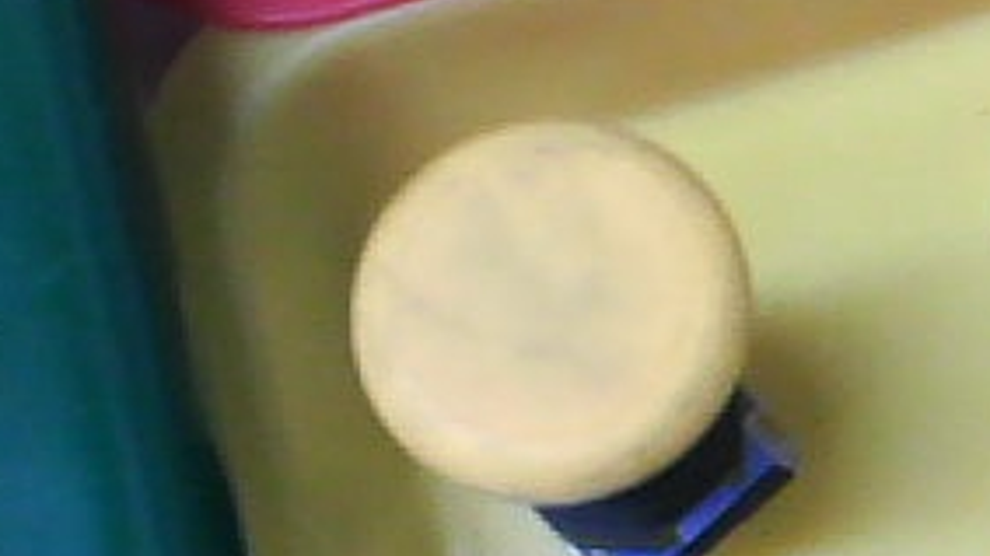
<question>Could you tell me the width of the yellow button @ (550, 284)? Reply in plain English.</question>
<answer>Best guess: 3.7 cm.</answer>
